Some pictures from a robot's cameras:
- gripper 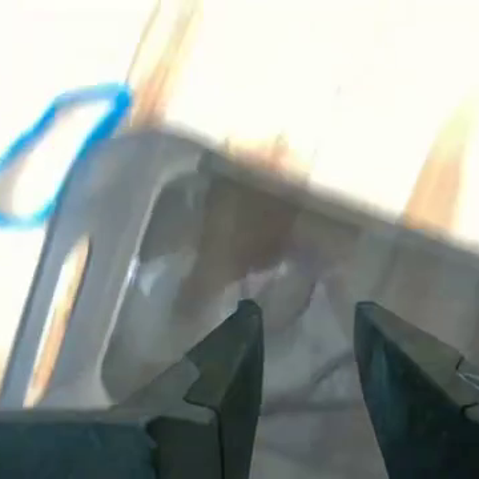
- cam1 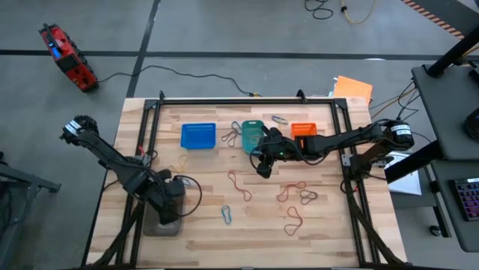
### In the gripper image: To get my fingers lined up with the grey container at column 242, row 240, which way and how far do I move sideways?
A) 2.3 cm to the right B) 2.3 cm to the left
B)

